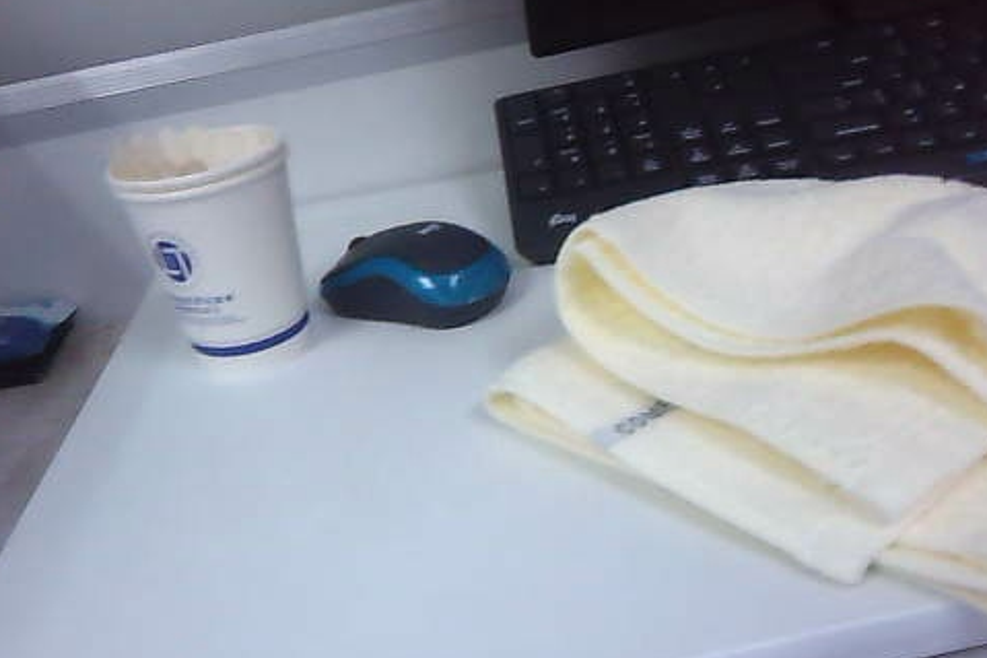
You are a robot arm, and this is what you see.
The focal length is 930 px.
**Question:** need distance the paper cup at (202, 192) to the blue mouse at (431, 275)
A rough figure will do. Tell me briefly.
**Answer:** Approximately 11 centimetres.

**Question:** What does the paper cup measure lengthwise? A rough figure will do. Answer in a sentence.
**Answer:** It measures roughly 11 centimetres.

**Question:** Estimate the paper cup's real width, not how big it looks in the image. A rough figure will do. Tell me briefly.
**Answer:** 6 centimetres or so.

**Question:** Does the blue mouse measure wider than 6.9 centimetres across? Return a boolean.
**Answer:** False

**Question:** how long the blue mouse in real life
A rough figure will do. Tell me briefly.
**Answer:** Around 8 centimetres, longest side.

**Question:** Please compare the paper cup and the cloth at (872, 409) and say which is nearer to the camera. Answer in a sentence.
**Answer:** I'd say the cloth.

